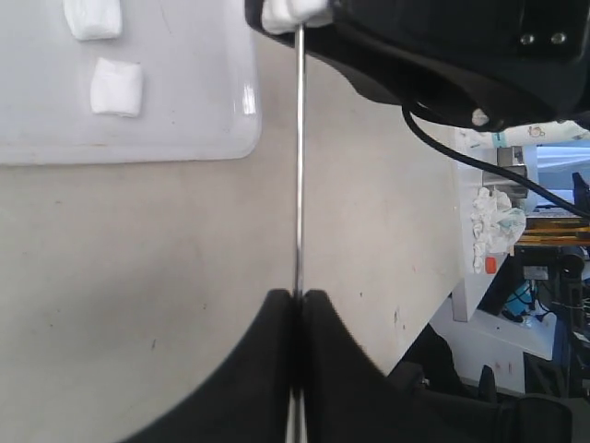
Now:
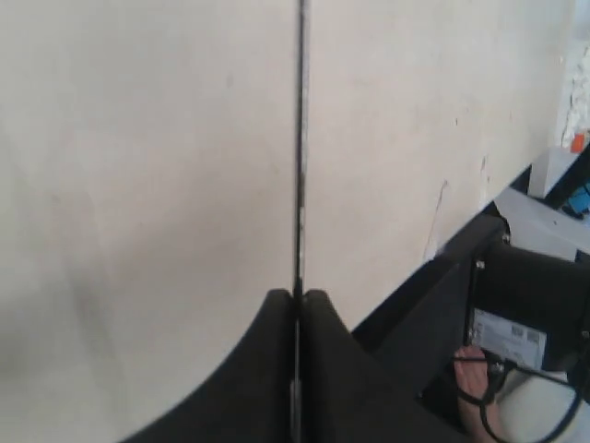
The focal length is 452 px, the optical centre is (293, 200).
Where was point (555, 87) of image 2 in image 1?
[454, 228]
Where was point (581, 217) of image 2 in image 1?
[520, 319]
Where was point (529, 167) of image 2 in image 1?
[450, 296]
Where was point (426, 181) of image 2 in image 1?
hidden
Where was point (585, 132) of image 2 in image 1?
[495, 255]
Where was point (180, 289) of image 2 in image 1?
out of view
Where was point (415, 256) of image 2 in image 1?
hidden
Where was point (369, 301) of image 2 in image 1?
out of view
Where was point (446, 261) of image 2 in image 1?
hidden
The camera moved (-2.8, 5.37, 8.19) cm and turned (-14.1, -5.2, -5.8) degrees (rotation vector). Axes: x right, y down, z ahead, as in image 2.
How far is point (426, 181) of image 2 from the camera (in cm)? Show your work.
Same point in image 1: hidden, so can't triangulate
Depth: about 34.8 cm
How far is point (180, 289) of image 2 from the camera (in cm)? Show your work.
Same point in image 1: out of view, so can't triangulate
Depth: about 17.5 cm
